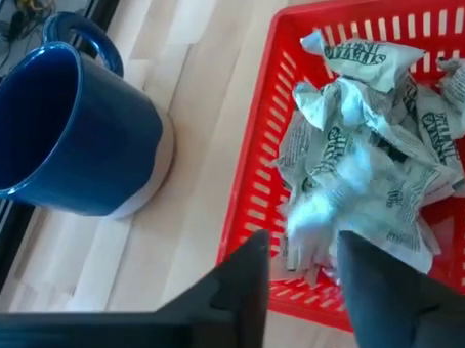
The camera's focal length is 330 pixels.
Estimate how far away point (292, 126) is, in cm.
17.8
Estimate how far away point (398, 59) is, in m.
0.149
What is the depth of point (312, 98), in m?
0.152
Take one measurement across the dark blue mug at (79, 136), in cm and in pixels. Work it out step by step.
Physical size: about 12.9 cm
Edge pixels: (3, 80), (154, 192)
Size in the image = sqrt((154 - 3)^2 + (192 - 80)^2) = 188 px
